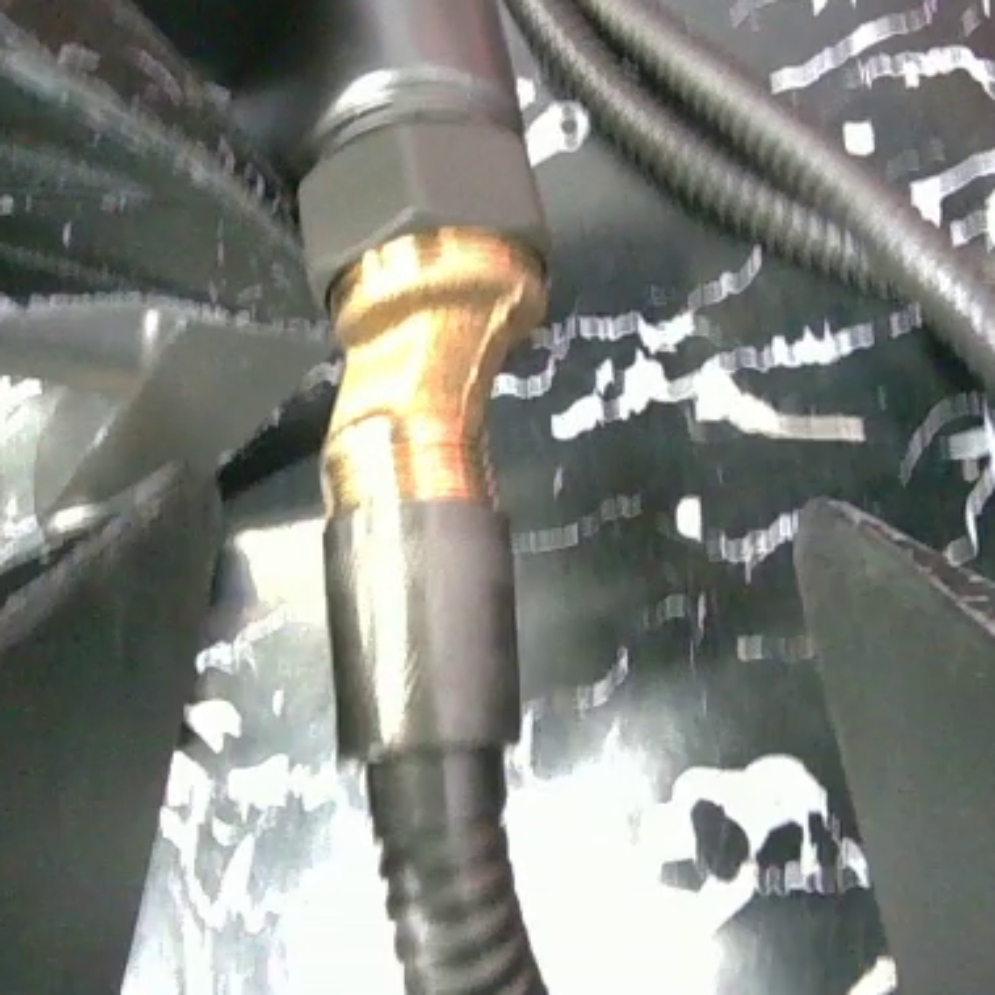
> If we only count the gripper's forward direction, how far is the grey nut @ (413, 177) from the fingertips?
0.9 centimeters.
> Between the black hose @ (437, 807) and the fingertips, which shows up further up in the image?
The fingertips.
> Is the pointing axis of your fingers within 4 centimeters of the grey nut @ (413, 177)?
No.
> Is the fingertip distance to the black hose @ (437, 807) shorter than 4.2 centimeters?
No.
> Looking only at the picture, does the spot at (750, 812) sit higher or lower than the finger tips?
Lower.
